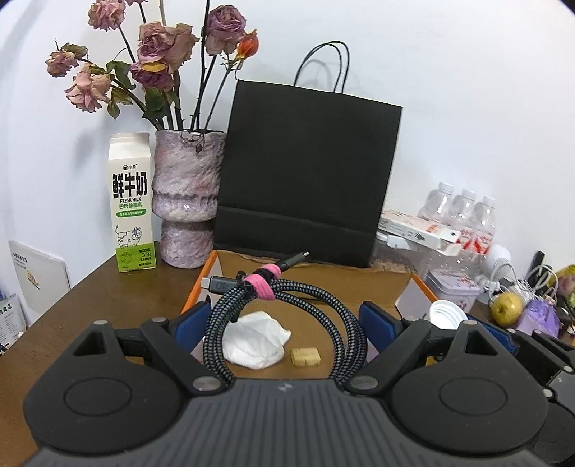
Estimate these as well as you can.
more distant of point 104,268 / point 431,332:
Point 104,268.
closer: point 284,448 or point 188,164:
Point 284,448.
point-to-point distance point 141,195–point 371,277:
0.396 m.
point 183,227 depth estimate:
0.437 m.
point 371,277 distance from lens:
0.415 m.
